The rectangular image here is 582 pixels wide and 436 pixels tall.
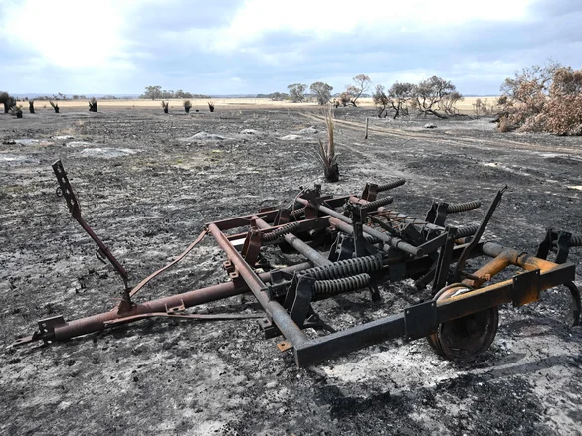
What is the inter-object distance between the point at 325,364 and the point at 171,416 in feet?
4.13

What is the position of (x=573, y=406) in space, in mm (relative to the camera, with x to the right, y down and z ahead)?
(2016, 1348, 2787)

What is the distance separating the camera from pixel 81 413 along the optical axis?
9.71ft

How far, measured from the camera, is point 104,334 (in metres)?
3.96

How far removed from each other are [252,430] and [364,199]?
374 centimetres

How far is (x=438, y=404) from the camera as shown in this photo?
2870mm

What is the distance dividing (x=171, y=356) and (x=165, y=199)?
6531 millimetres

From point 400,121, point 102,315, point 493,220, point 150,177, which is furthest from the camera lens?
point 400,121

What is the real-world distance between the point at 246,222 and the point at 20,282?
9.80 feet

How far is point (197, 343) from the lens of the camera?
12.4 ft

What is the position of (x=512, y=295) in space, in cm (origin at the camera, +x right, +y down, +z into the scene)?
(164, 57, 291)

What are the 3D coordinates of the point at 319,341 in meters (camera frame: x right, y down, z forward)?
(0.17, 0.73, 2.38)

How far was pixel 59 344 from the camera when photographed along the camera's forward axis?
12.6 ft

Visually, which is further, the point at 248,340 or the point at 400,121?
the point at 400,121

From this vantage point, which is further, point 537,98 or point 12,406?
point 537,98

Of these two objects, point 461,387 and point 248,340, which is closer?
point 461,387

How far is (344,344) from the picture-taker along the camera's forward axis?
2.41 m

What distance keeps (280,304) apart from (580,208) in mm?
7746

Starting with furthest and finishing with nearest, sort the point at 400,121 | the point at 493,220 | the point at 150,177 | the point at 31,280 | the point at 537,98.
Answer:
the point at 400,121 > the point at 537,98 > the point at 150,177 > the point at 493,220 > the point at 31,280

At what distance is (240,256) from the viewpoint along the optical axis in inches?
154

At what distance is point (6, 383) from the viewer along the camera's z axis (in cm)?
333

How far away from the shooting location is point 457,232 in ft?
11.8

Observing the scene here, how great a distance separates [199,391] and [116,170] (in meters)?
11.8
